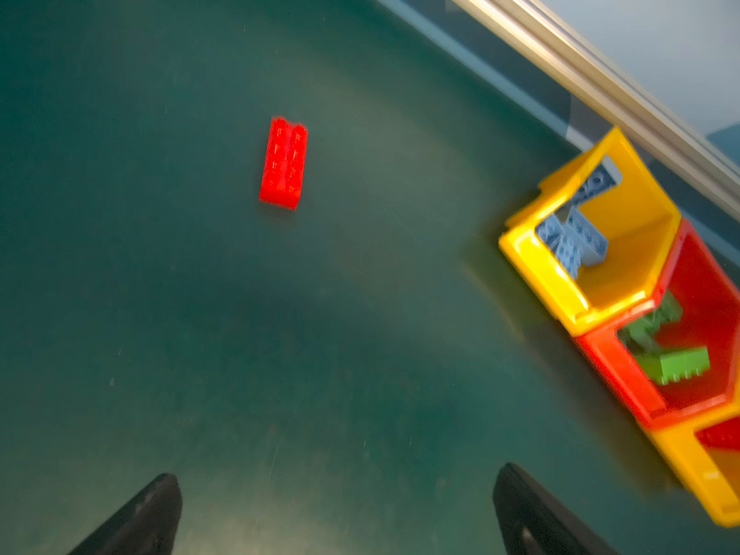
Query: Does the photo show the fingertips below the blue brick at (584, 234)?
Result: Yes.
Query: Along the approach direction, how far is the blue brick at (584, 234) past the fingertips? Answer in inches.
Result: Roughly 11.2 inches ahead of the tips.
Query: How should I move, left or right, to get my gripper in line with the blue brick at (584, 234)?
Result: Right, I think.
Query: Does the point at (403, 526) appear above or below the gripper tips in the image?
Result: The point at (403, 526) appears below the gripper tips in the image.
